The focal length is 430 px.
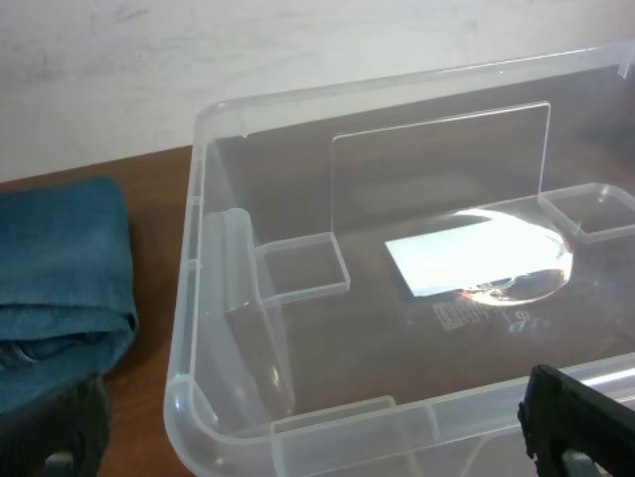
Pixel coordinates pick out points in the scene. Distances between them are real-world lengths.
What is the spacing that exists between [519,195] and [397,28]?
29.6 centimetres

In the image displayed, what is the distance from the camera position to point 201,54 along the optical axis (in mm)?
532

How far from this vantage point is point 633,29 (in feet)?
2.14

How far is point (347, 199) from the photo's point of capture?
38.5 centimetres

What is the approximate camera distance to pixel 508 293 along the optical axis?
324 mm

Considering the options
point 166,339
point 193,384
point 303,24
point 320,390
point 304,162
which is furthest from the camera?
point 303,24

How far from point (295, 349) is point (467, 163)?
0.746 feet

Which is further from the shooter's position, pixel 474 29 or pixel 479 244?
pixel 474 29

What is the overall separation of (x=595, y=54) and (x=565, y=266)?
0.598 ft

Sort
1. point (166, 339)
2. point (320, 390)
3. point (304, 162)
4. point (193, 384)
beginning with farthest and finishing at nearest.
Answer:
point (304, 162), point (166, 339), point (320, 390), point (193, 384)

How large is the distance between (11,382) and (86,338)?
1.90 inches

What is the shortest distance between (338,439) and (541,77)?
34.7 cm

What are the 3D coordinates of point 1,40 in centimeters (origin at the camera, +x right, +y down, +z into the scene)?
(-35.0, -21.9, 47.6)

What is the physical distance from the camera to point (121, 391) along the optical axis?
291 mm

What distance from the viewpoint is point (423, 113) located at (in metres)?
0.35

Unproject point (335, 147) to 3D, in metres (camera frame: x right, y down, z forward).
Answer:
(0.015, -0.075, 0.355)

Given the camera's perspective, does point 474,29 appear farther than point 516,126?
Yes

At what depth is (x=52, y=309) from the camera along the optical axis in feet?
0.92

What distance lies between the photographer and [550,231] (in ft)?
1.23

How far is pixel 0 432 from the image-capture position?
66mm

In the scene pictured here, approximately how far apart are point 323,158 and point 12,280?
24.6cm

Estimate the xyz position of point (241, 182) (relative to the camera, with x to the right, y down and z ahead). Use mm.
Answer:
(-62, -46, 350)

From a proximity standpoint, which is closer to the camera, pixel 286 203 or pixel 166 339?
pixel 166 339
